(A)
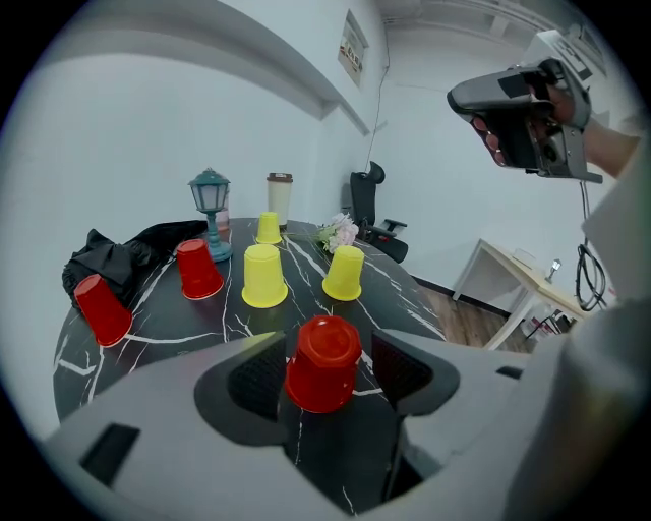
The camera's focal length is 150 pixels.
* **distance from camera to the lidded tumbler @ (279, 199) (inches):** 19.1
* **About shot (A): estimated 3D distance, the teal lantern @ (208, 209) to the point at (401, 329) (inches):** 15.9
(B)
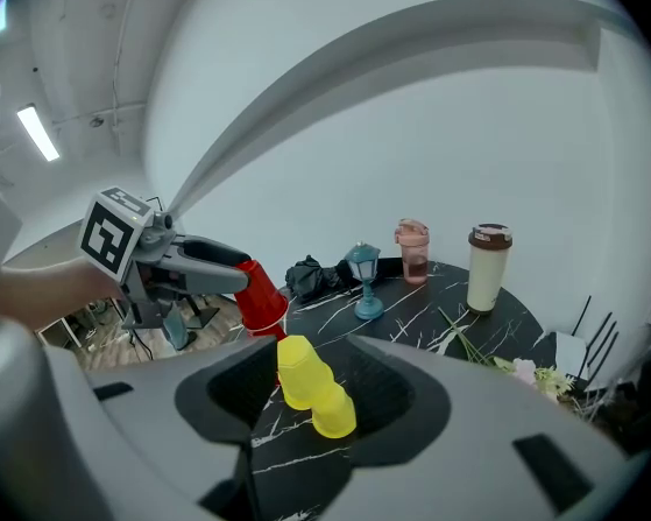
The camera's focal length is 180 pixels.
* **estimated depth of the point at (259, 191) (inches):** 37.3
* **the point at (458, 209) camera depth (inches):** 19.6
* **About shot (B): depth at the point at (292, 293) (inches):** 23.6
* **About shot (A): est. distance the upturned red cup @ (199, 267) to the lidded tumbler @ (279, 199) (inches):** 14.4
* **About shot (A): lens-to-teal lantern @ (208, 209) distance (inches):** 9.8
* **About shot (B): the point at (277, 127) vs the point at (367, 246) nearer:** point at (367, 246)
